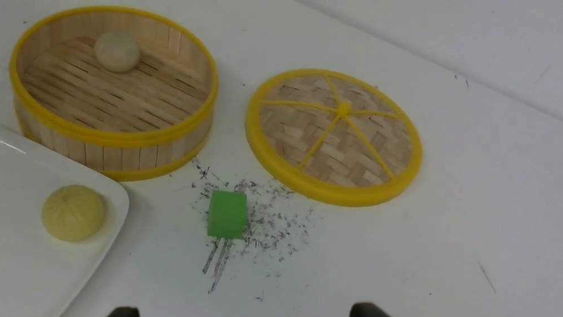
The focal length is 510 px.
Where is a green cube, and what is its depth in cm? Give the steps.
Location: (226, 214)
Edge pixels: (225, 238), (230, 192)
Size in pixels = sqrt((230 - 225)**2 + (238 - 192)**2) = 46 px
Actual size ~ 4.7 cm
Distance = focal length * actual size / size in pixels = 510 * 4.7 / 46 = 52.1 cm
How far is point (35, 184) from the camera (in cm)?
51.5
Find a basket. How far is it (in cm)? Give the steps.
Location: (126, 121)
Edge pixels: (18, 41), (208, 131)
Size in pixels = sqrt((208 - 18)**2 + (131 - 41)**2) = 210 px
Actual size ~ 22.6 cm
Distance = focal length * actual size / size in pixels = 510 * 22.6 / 210 = 54.9 cm
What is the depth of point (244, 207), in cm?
50.3
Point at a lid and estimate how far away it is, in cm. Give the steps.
Location: (333, 138)
Edge pixels: (250, 101), (415, 175)
Size in pixels = sqrt((415 - 250)**2 + (175 - 101)**2) = 181 px
Actual size ~ 21.4 cm
Distance = focal length * actual size / size in pixels = 510 * 21.4 / 181 = 60.3 cm
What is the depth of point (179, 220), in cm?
52.4
